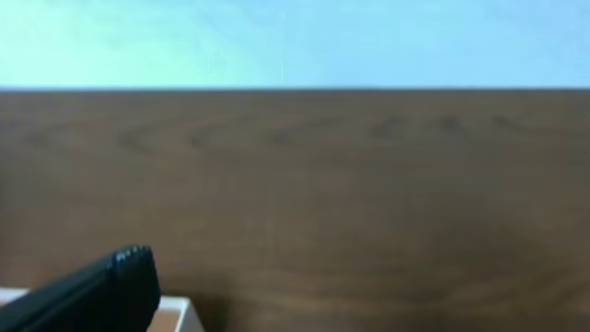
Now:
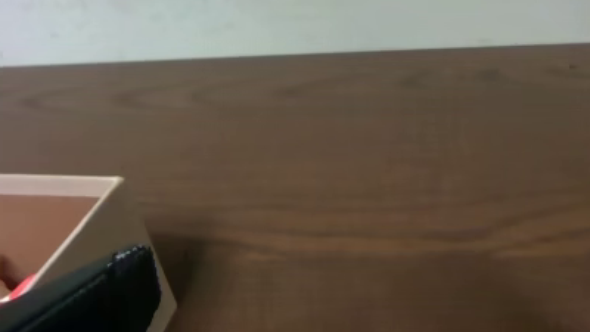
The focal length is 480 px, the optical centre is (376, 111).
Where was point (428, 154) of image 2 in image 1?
[398, 212]
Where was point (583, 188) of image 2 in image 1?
[514, 250]
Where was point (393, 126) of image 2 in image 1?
[368, 180]
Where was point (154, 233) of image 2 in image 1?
[183, 293]
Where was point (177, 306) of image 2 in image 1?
out of view
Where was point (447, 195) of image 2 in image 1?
[413, 256]
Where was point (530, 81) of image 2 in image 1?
[481, 133]
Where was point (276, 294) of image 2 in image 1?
out of view
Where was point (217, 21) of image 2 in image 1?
[205, 57]
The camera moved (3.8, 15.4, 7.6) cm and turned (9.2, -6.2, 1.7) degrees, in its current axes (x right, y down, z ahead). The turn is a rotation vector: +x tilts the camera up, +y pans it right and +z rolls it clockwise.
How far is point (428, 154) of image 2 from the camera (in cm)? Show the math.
In image 1: (398, 212)
Lens distortion: small
Without the rotation = (398, 212) rotated by (-9.2, 6.2, -1.7) degrees = (457, 296)
Shift in y = 296 - 154 = 142 px
Pixels from centre = 296 - 111 = 185 px
Depth = (focal length * move down - pixels from centre * move ahead) / shift = (480 * 15.4 - 185 * 7.6) / 142 = (7392 - 1406) / 142 = 5986 / 142 = 42.2 cm
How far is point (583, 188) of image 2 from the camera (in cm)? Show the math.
In image 1: (514, 250)
Lens distortion: small
Without the rotation = (514, 250) rotated by (-9.2, 6.2, -1.7) degrees = (589, 341)
Shift in y = 341 - 188 = 153 px
Pixels from centre = 341 - 111 = 230 px
Depth = (focal length * move down - pixels from centre * move ahead) / shift = (480 * 15.4 - 230 * 7.6) / 153 = (7392 - 1748) / 153 = 5644 / 153 = 36.9 cm
